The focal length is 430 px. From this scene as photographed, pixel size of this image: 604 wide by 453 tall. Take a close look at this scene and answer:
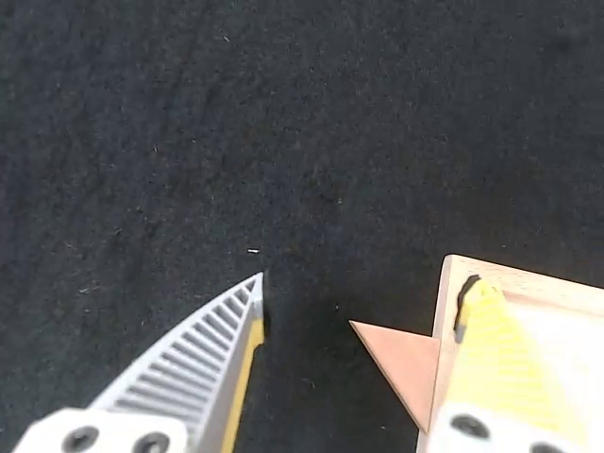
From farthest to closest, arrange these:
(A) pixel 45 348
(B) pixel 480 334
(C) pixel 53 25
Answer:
(C) pixel 53 25 → (A) pixel 45 348 → (B) pixel 480 334

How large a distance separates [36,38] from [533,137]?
215 millimetres

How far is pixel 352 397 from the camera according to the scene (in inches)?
6.40

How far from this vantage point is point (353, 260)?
0.17 metres

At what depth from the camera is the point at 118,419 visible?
7.4 centimetres

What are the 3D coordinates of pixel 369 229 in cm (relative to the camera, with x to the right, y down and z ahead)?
(3.2, 0.4, 17.6)

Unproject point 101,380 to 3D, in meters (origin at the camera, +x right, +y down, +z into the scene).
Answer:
(-0.068, 0.057, 0.153)

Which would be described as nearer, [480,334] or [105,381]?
[480,334]

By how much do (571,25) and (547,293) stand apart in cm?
13.4

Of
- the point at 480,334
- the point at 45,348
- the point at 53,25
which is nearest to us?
the point at 480,334

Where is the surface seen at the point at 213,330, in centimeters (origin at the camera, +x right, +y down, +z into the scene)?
(-1.9, 2.7, 10.4)

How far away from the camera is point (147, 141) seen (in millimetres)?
172

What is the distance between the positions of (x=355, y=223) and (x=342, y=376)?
60 millimetres

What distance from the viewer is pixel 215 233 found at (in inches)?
6.62

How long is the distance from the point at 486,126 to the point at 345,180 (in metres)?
0.07

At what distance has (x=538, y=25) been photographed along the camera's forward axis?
0.20 metres

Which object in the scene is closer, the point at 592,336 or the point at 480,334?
the point at 480,334

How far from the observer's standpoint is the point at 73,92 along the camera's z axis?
17.1 centimetres

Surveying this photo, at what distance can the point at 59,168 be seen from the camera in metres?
0.17

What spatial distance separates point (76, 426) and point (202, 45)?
15.4 cm

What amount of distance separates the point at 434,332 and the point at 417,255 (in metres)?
0.03

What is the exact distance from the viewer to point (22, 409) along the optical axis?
0.487 feet
